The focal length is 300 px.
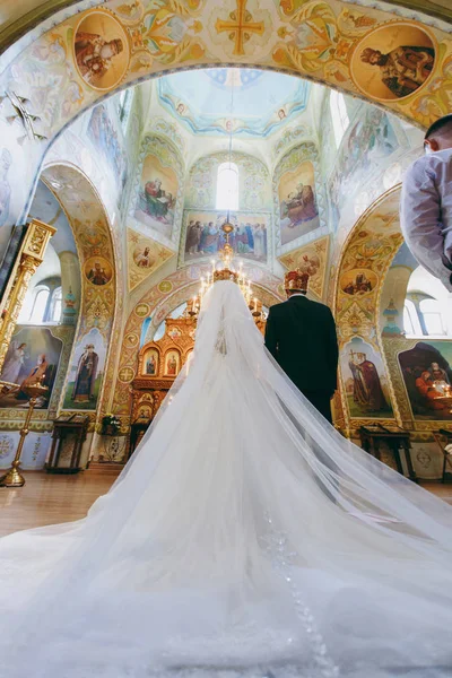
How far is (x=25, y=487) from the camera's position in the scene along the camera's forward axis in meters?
4.56

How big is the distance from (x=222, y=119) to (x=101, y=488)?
12852mm

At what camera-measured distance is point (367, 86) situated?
4859 millimetres

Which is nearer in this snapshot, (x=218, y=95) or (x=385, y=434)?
(x=385, y=434)

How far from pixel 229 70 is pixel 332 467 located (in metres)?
14.2

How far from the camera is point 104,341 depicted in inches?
352

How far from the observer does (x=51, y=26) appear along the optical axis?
3938mm

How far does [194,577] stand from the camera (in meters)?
1.15

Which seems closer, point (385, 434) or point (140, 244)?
point (385, 434)

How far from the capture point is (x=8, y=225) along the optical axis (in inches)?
151

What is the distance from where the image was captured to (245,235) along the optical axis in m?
10.9

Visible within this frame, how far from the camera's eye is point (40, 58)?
406cm

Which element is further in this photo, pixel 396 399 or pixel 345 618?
pixel 396 399

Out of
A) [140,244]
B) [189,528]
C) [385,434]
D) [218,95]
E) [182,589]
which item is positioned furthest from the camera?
[218,95]

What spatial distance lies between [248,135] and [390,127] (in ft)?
22.3

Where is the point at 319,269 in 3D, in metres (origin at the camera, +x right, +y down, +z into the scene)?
(2.90, -2.16, 9.29)

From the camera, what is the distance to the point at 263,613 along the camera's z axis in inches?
38.0

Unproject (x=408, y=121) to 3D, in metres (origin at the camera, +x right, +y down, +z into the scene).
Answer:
(2.93, -3.49, 4.80)

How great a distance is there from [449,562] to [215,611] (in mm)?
943

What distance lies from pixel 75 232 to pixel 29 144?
4.17 m

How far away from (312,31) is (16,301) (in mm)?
5907

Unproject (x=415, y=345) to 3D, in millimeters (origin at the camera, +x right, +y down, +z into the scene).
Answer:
(5734, 188, 9047)

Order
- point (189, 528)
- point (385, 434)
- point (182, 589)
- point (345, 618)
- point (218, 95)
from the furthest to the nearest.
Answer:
point (218, 95), point (385, 434), point (189, 528), point (182, 589), point (345, 618)
